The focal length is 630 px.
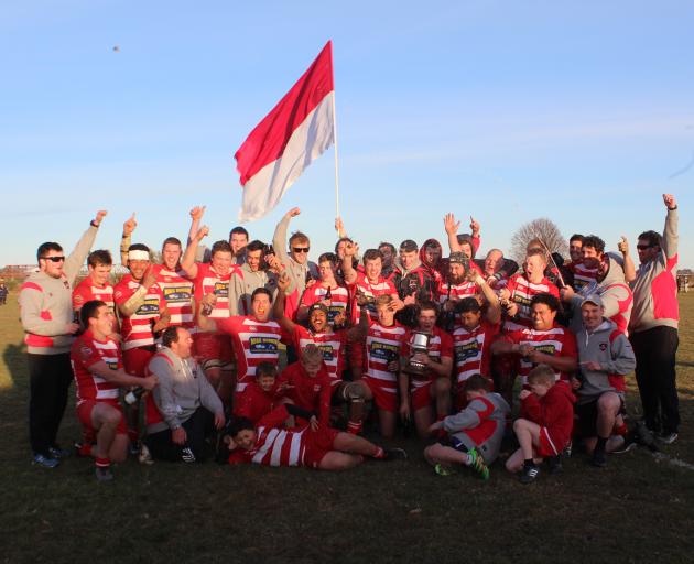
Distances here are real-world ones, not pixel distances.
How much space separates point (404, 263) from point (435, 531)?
398 cm

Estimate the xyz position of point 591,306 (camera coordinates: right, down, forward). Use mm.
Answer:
(2428, 247, 6297)

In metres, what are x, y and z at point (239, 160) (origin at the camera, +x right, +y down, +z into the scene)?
(-1.70, -1.93, 10.02)

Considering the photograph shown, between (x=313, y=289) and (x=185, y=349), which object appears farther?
(x=313, y=289)

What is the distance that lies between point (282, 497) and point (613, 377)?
11.4ft

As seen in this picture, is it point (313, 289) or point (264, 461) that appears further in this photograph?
point (313, 289)

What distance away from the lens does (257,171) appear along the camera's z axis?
31.7 feet

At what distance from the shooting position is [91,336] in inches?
244

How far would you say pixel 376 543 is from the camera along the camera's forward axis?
427 centimetres

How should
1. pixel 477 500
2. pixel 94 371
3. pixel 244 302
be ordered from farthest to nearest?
1. pixel 244 302
2. pixel 94 371
3. pixel 477 500

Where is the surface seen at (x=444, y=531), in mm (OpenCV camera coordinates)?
(685, 1753, 4445)

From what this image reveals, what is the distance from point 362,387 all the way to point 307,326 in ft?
4.22

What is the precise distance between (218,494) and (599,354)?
153 inches

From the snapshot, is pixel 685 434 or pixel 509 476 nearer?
pixel 509 476

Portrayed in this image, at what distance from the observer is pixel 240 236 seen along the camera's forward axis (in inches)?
340

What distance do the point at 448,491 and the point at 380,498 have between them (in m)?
0.59

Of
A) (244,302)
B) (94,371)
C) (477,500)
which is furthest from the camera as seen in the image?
(244,302)

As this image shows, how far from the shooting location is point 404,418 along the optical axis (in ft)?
22.9

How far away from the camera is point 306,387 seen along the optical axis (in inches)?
268

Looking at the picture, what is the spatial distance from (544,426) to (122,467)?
4.01 metres

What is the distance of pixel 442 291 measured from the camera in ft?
25.0

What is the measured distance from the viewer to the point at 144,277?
282 inches

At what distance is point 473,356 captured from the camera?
691 cm
